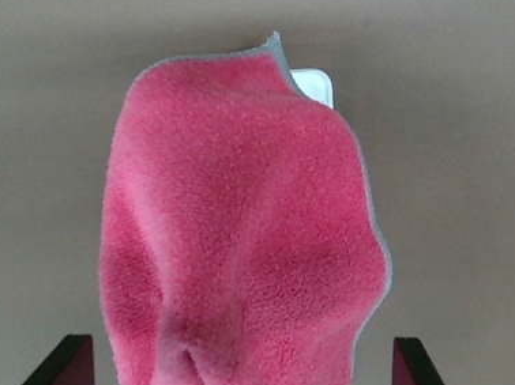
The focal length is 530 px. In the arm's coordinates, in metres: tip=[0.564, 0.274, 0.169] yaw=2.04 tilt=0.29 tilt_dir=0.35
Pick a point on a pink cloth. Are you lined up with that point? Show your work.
Pink cloth: pixel (244, 256)
Spot straight below the gripper: (249, 313)
Error right in the image ≈ -0.001 m
Error up in the image ≈ 0.017 m
Image right, in the arm's axes = (cos(yaw), sin(yaw)) = (cos(2.04), sin(2.04)) = (-0.452, 0.892)
Image up, in the arm's axes = (-sin(yaw), cos(yaw)) = (-0.892, -0.452)
Move = error right · image right + error up · image up = -0.001 · (-0.452, 0.892) + 0.017 · (-0.892, -0.452) = (-0.015, -0.009) m
Target = tip + move = (0.564, 0.274) + (-0.015, -0.009) = (0.549, 0.265) m
Length of the move = √((-0.015)² + (-0.009)²) = 0.017 m
Lined up (within 0.02 m)? 0.017 < 0.02, so yes
